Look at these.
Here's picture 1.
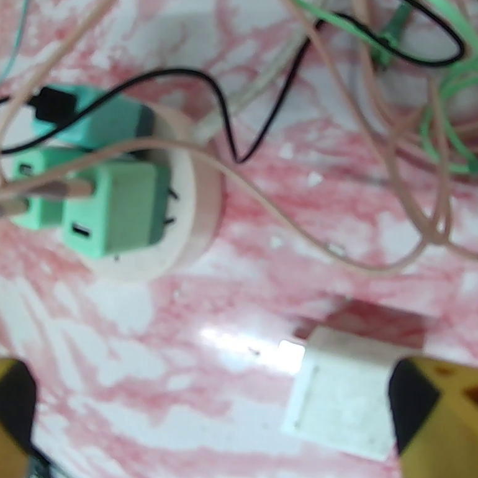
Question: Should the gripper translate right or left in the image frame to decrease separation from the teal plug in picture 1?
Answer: Left

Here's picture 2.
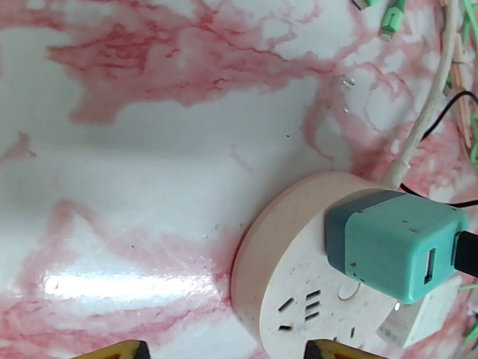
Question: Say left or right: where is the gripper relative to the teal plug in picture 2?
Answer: Left

